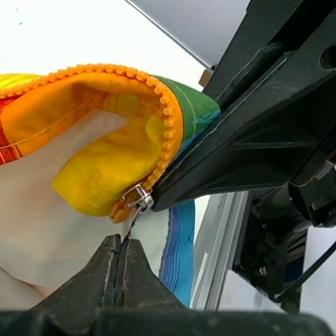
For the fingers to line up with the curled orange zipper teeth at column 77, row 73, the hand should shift 1.5 centimeters to the left.
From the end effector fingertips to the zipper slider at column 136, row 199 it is 2.0 centimeters.
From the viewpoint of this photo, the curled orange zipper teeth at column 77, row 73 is 12.7 centimeters away.
